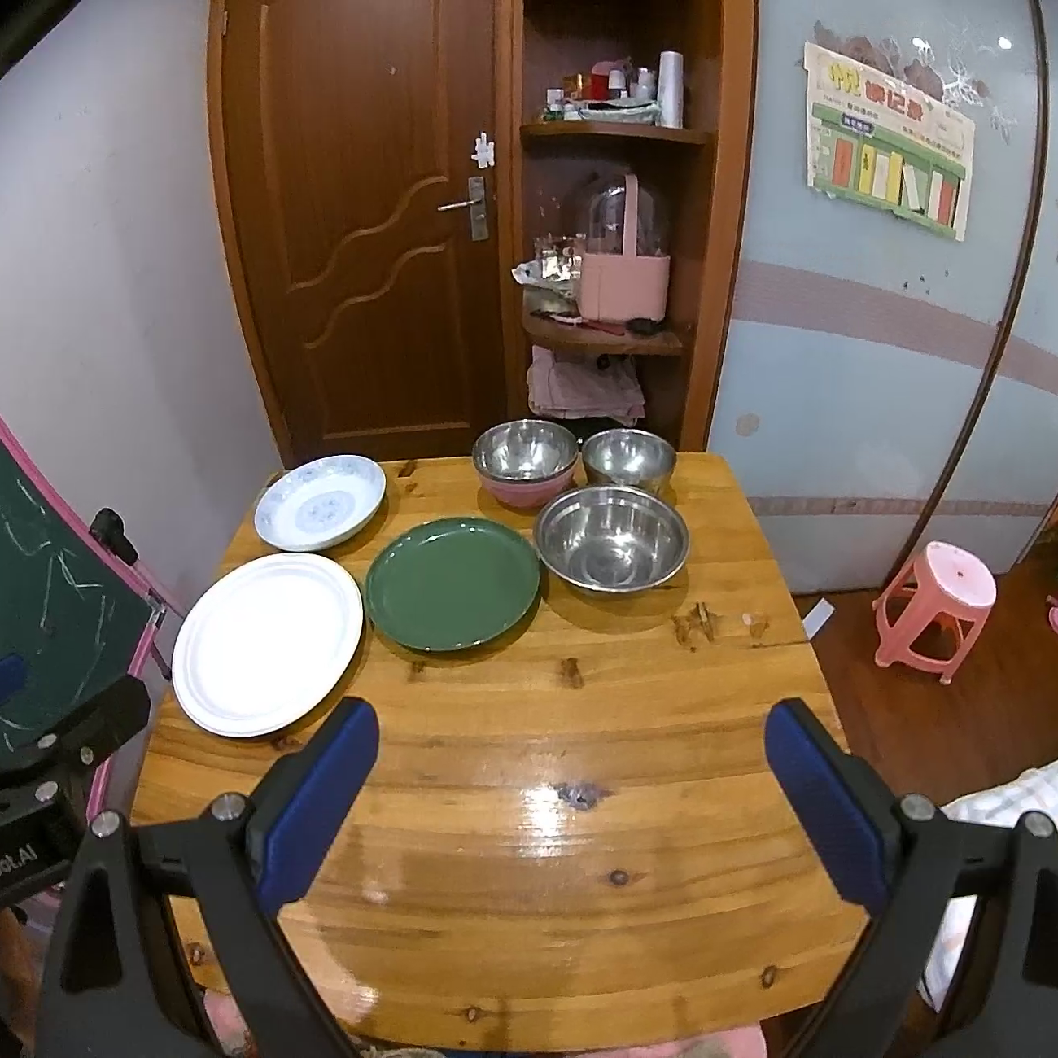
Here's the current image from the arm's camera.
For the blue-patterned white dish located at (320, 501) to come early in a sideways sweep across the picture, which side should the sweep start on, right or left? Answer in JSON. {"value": "left"}
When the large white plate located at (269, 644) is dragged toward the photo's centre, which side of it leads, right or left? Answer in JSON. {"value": "right"}
